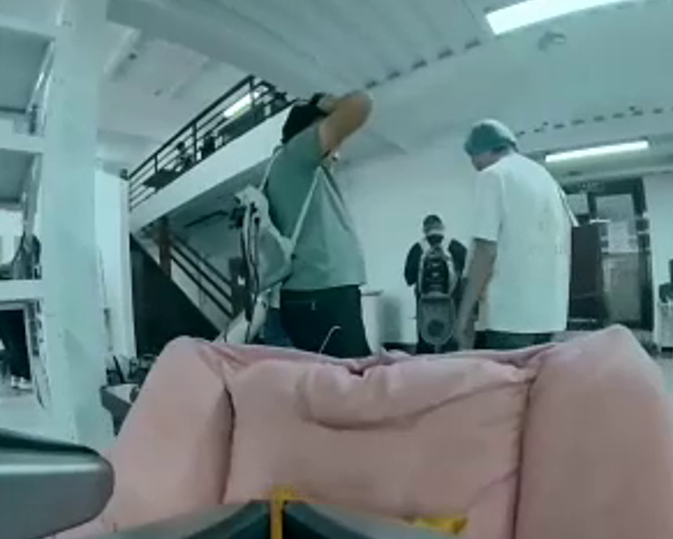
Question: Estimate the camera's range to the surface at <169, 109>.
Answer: 627.9 centimeters

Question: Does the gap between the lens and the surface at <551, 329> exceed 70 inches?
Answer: no

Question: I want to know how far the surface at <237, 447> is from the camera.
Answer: 39.8 centimeters

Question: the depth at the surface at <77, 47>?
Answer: 123.3 centimeters

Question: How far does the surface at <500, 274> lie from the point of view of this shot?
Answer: 135.8 centimeters

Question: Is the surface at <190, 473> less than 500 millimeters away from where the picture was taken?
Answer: yes

